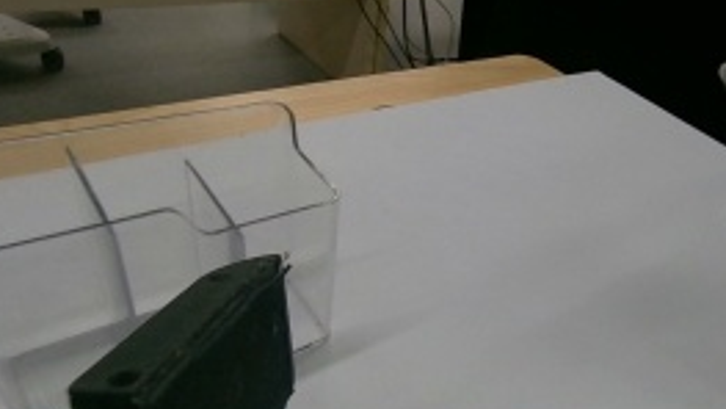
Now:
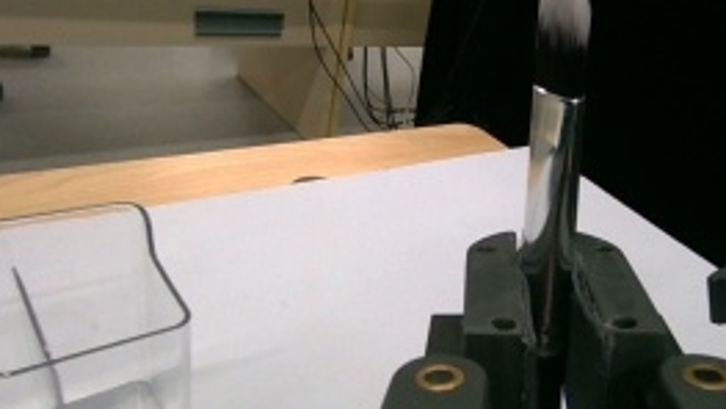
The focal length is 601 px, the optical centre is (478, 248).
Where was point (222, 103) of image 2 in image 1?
[266, 61]
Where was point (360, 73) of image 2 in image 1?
[399, 23]
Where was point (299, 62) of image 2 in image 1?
[339, 15]
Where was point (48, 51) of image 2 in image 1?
[99, 17]
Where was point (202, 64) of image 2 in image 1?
[243, 24]
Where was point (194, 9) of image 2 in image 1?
out of view
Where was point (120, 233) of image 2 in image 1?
[267, 128]
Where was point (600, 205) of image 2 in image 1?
[661, 124]
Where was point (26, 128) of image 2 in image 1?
[88, 93]
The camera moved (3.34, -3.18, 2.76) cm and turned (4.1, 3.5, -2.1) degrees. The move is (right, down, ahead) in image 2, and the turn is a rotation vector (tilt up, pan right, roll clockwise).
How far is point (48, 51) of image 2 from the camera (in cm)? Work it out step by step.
Match in image 1: (99, 17)
Lens distortion: small
Without the rotation = (99, 17) rotated by (-4.1, -3.5, 2.1) degrees = (65, 42)
Disparity in x = 65 - 48 = 17 px
Pixels from centre = 65 - 478 = -413 px
Depth = (focal length * move right - pixels from centre * move ahead) / disparity = (601 * 3.34 - (-413) * 2.76) / 17 = (2007.34 - (-1139.88)) / 17 = 3147.22 / 17 = 185.1 cm
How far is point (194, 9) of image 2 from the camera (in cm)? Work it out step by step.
Match in image 1: out of view, so can't triangulate
Depth by eye ≈ 135.0 cm
